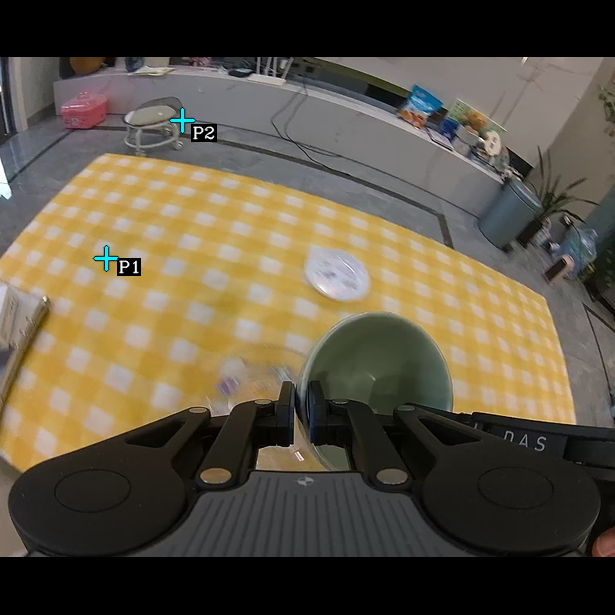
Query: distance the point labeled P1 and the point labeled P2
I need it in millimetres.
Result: Roughly 1493 mm
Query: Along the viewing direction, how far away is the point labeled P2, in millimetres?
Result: Roughly 1365 mm
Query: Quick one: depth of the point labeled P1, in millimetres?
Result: Roughly 345 mm
